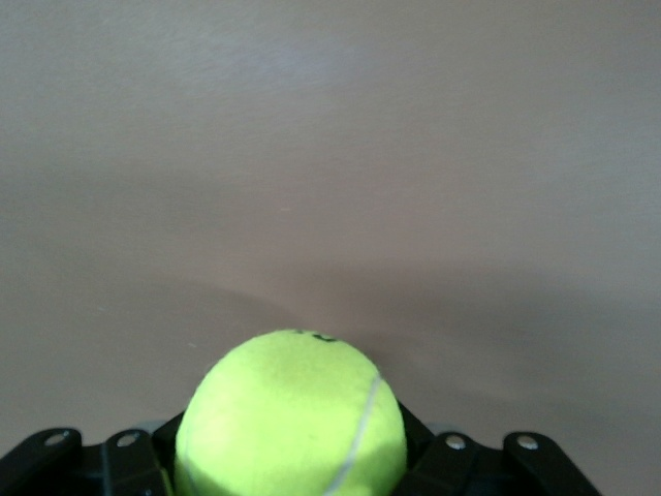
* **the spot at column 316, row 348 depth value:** 12.1 cm
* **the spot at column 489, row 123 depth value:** 14.9 cm
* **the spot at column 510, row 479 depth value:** 9.4 cm
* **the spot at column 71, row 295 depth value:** 17.2 cm
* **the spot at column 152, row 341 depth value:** 17.2 cm
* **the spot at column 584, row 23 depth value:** 14.2 cm
